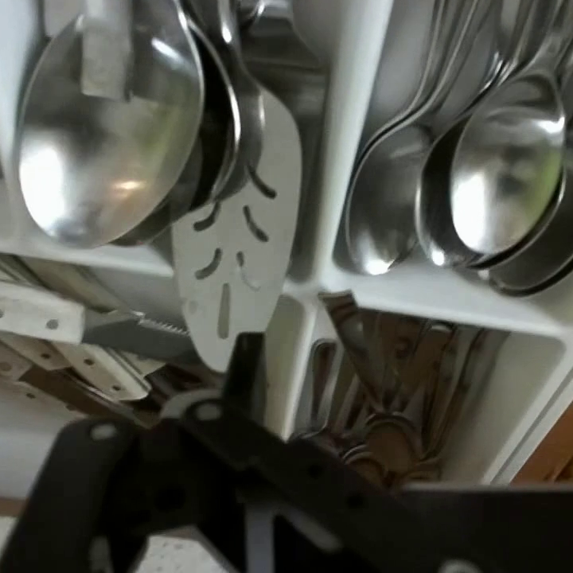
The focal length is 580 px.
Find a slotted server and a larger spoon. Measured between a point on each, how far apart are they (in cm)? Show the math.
Slotted server: at (243, 238), depth: about 22.8 cm
Larger spoon: at (111, 151), depth: about 20.1 cm
Offset across the image: about 5.0 cm
Depth offset = 22.8 - 20.1 = 2.7 cm
Straight-line distance = sqrt(offset across the image^2 + depth offset^2) = sqrt(5.0^2 + 2.7^2) = 5.7 cm
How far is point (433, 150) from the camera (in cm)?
22.4
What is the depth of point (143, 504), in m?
0.11
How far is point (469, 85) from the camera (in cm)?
21.2
